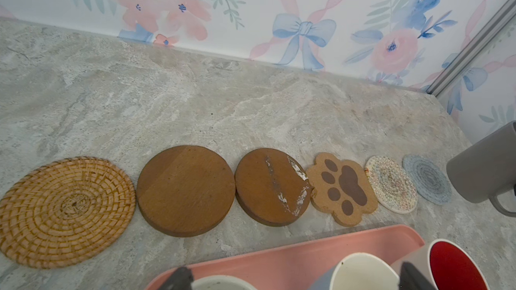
> Drag the grey mug horizontally toward the nearest side edge of the frame. Which of its sides is at the back, right or left?
Left.
> Seen from the camera, would moving leftward make the gripper's sideways miss of the grey mug worse?
Yes.
